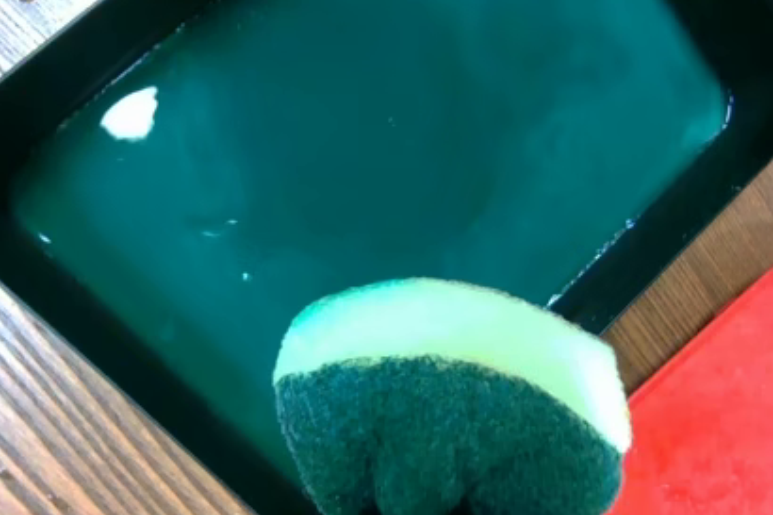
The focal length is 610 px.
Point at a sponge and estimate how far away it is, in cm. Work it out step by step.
Position in the image: (449, 395)
Endpoints: (276, 390), (630, 432)
Apparent size = √((630 - 276)² + (432 - 390)²) = 356 px
Real size ≈ 4.8 cm
Distance = focal length × real size / apparent size = 610 × 4.8 / 356 = 8.2 cm
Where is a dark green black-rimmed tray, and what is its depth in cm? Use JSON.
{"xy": [726, 8], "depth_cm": 24.5}
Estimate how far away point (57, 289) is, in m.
0.20
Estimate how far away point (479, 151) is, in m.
0.25
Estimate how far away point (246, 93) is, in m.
0.22
